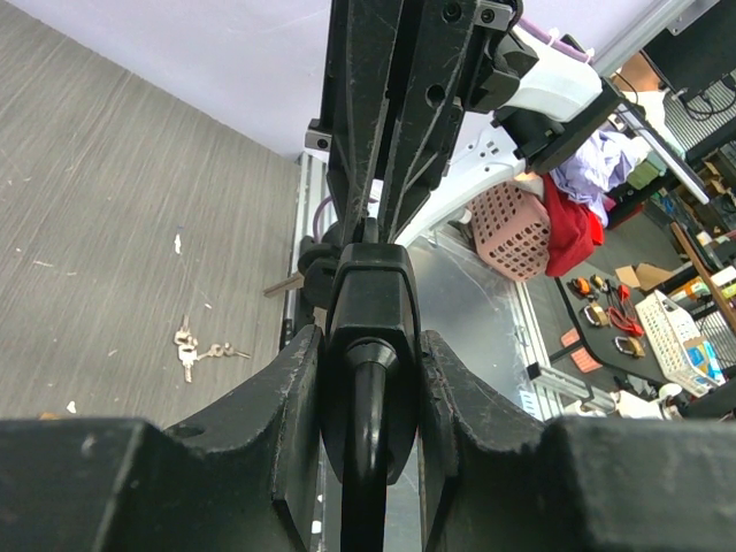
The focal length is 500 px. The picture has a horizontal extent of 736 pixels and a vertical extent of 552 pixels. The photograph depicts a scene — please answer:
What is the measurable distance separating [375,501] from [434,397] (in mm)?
22

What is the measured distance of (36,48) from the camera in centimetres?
64.8

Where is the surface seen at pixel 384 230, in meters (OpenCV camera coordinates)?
(0.007, -0.019, 0.208)

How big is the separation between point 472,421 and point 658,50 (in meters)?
1.038

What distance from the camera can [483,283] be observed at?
102.0cm

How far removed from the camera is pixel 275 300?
656mm

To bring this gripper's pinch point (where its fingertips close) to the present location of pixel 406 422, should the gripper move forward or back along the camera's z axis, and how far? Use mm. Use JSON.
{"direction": "back", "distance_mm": 30}

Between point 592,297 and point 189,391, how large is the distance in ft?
3.863

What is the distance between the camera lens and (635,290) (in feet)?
5.425

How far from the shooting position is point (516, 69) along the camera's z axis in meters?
0.347

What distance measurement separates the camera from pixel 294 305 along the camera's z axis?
0.672 m

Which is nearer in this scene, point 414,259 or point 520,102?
point 520,102

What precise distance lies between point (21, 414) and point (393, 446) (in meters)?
0.423

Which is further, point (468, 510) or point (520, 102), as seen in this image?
point (520, 102)

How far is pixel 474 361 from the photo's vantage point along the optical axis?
84.7 centimetres

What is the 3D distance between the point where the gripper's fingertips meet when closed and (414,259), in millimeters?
772

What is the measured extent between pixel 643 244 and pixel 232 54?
16.274 ft

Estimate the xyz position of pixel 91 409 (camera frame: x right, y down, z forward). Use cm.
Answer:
(-24.9, 12.1, 44.6)

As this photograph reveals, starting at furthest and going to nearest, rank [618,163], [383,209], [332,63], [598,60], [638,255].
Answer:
[638,255] → [618,163] → [598,60] → [332,63] → [383,209]

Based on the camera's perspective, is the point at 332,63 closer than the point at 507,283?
Yes

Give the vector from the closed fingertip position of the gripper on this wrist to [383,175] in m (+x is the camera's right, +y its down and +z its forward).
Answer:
(0.008, -0.063, 0.071)

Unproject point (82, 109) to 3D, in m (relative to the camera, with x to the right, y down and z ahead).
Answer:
(-0.367, -0.214, 0.638)

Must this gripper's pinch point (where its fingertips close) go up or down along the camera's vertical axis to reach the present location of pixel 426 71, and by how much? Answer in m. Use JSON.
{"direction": "up", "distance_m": 0.104}

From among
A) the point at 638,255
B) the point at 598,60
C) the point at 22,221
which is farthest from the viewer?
the point at 638,255

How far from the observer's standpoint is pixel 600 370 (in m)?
1.175

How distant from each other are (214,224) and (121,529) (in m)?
0.662

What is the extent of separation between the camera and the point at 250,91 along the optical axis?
785mm
